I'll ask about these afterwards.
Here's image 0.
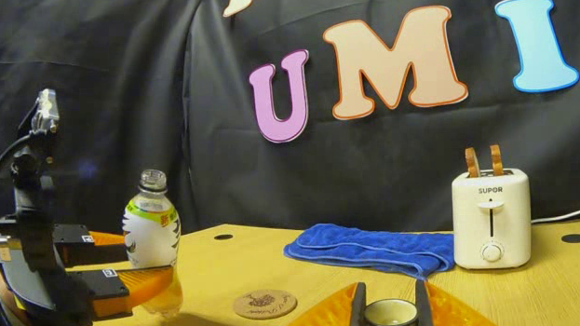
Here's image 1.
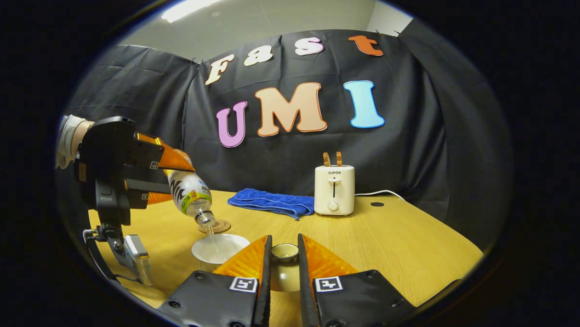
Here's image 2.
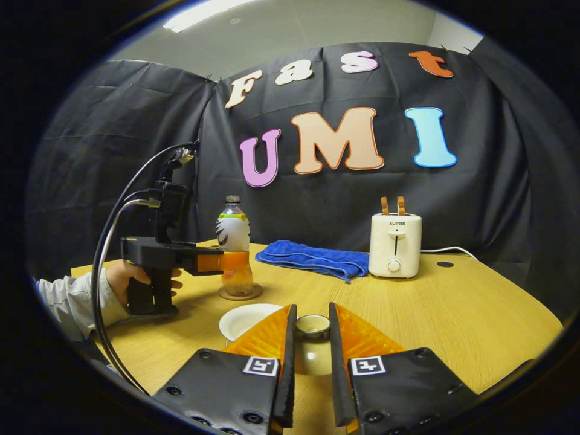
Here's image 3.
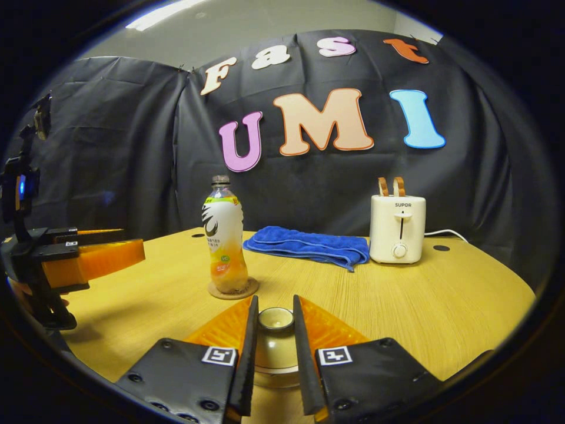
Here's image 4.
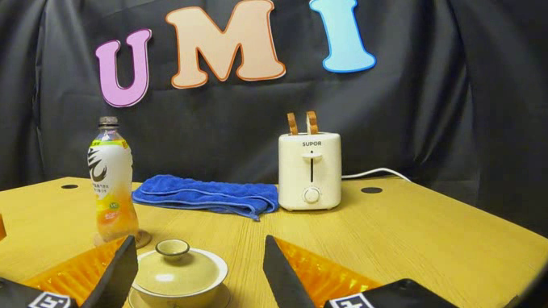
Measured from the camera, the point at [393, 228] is 39.5cm away.
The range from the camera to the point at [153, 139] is 83.4cm.
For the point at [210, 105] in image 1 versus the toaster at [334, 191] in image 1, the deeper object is the point at [210, 105] in image 1.
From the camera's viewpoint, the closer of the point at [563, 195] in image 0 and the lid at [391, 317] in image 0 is the lid at [391, 317] in image 0.
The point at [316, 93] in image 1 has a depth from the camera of 76.5cm.
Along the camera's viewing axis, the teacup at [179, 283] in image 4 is 17.6cm out.
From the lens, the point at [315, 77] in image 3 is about 66.9cm away.
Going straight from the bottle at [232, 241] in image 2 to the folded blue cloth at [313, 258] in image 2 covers 28.3cm.
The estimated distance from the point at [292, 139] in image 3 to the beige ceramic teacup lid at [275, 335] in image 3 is 78.6cm.
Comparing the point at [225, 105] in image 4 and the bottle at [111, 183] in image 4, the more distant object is the point at [225, 105] in image 4.
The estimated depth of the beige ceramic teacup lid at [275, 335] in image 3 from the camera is 10.5cm.
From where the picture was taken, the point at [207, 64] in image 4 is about 79.7cm away.
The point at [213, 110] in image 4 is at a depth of 81.0cm.
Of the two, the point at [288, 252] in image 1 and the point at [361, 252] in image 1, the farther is the point at [361, 252] in image 1.
